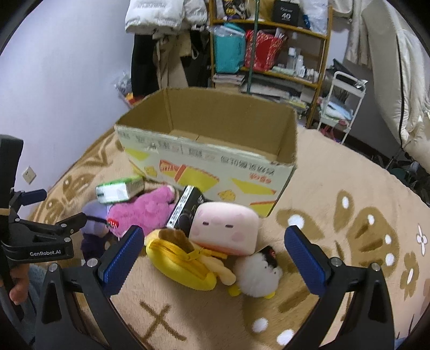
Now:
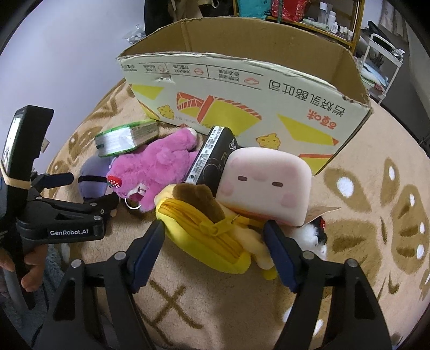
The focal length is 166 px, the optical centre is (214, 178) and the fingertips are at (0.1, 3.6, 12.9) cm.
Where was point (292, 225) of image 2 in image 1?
[244, 254]
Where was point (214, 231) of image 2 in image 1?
[187, 258]
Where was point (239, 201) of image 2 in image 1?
[204, 239]
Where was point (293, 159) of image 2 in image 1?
[240, 208]
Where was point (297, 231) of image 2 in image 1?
[248, 258]
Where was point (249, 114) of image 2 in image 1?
[211, 178]
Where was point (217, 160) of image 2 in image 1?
[189, 210]
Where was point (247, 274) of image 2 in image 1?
[215, 291]
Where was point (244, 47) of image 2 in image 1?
[212, 114]
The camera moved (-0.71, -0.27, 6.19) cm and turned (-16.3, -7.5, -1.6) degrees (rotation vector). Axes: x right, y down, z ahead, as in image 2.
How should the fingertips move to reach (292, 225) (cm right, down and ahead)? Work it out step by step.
In image 1: (244, 254)
Lens distortion: too large to triangulate
Depth by eye: about 11.5 cm
Right of the camera: about 6.1 cm
Down from the camera: about 3.6 cm
From the fingertips = (right, down, depth) - fingertips = (6.1, 3.6, 11.5) - (0.1, 3.6, 12.9) = (6.0, 0.0, -1.4) cm
Between the fingers? no
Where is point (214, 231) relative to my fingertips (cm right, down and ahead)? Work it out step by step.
In image 1: (187, 258)
Lens distortion: too large to triangulate
Depth by eye: about 9.5 cm
Right of the camera = (x - centre x) * depth / focal length = (214 - 214) * 9.5 / 166 = 0.0 cm
Down from the camera = (y - centre y) * depth / focal length = (231 - 178) * 9.5 / 166 = 3.0 cm
From the fingertips = (right, down, depth) - fingertips = (0.0, 3.0, 9.5) - (0.1, 3.6, 12.9) = (-0.1, -0.6, -3.4) cm
Between the fingers? maybe
